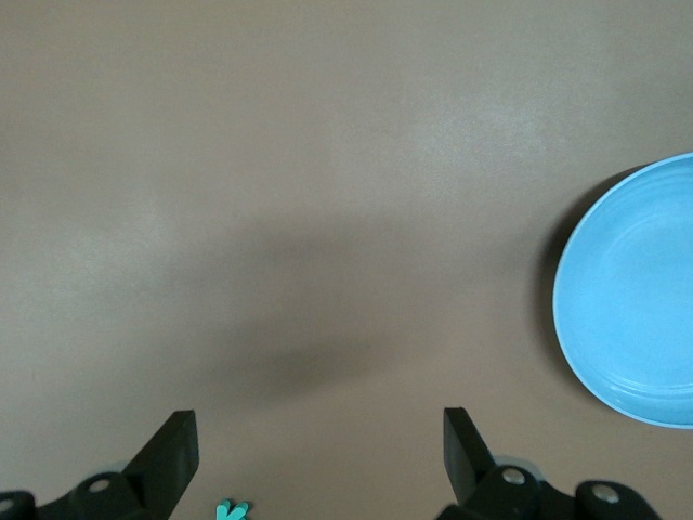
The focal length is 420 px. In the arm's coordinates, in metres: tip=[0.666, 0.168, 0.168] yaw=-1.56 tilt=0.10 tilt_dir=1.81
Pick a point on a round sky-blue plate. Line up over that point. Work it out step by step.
Round sky-blue plate: at (632, 291)
Spot straight below the gripper: (353, 307)
Error right in the image: about 0.210 m
Error up in the image: about 0.013 m
Image right, in the arm's axes = (cos(yaw), sin(yaw)) = (cos(-1.56), sin(-1.56)) = (0.011, -1.000)
Image up, in the arm's axes = (-sin(yaw), cos(yaw)) = (1.000, 0.011)
Move = error right * image right + error up * image up = 0.210 * (0.011, -1.000) + 0.013 * (1.000, 0.011) = (0.015, -0.210) m
Target = tip + move = (0.666, 0.168) + (0.015, -0.210) = (0.681, -0.042) m
Distance to move = sqrt(0.015^2 + (-0.210)^2) = 0.211 m
Lined up before moving (within 0.02 m)? 0.211 >= 0.02, so no
